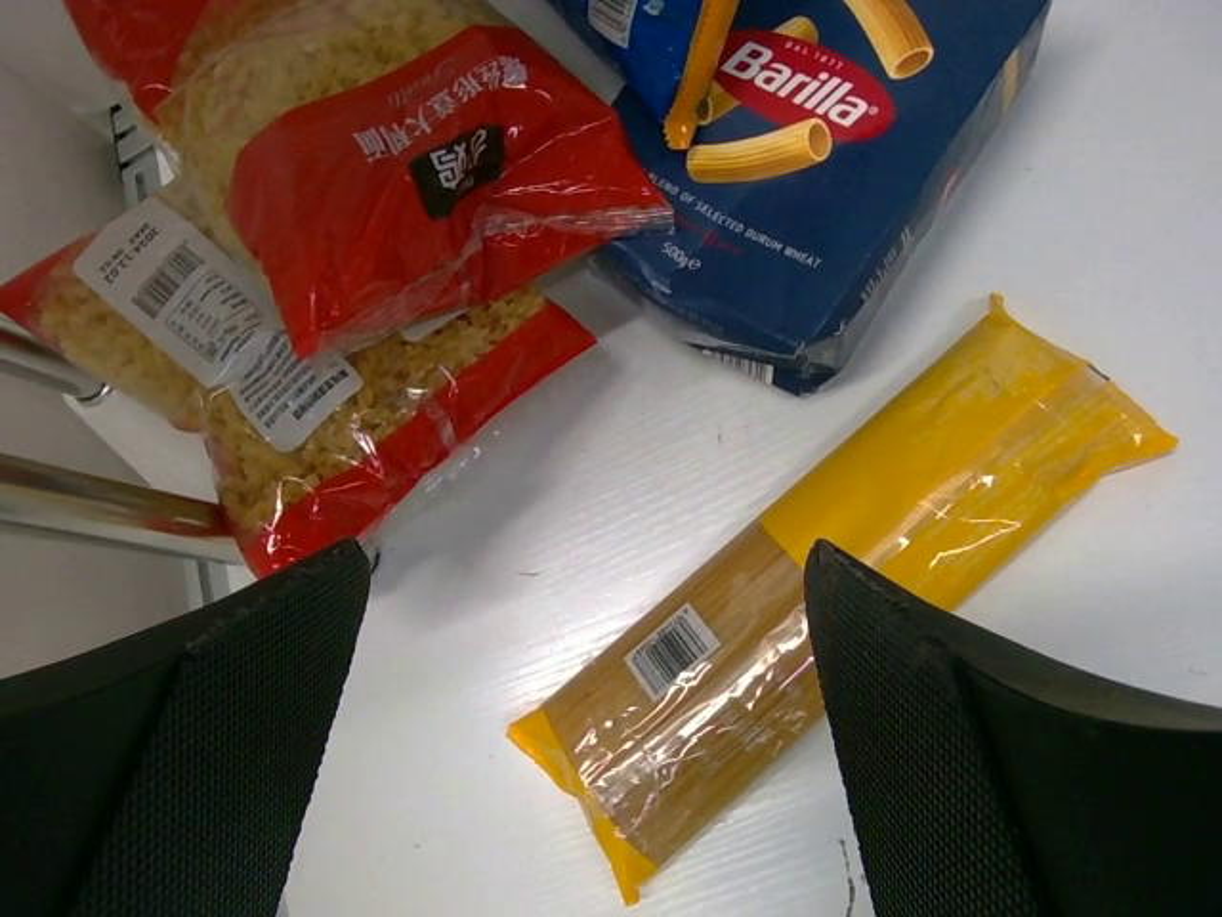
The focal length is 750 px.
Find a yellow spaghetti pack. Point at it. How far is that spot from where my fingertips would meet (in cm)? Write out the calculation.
Where the fingertips would meet: pixel (580, 549), depth ~ 14.9 cm
Yellow spaghetti pack: pixel (680, 715), depth ~ 31.3 cm
Forward = object depth - fingertip depth = 31.3 - 14.9 = 16.4 cm
Right of the fingertips ~ 3.5 cm
Down from the fingertips ~ 8.8 cm
Distance = sqrt(forward**2 + right**2 + down**2) = sqrt(16.4**2 + 3.5**2 + 8.8**2) = 18.9 cm
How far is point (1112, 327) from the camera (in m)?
0.32
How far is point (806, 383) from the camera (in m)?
0.34
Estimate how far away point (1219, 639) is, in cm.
28.6
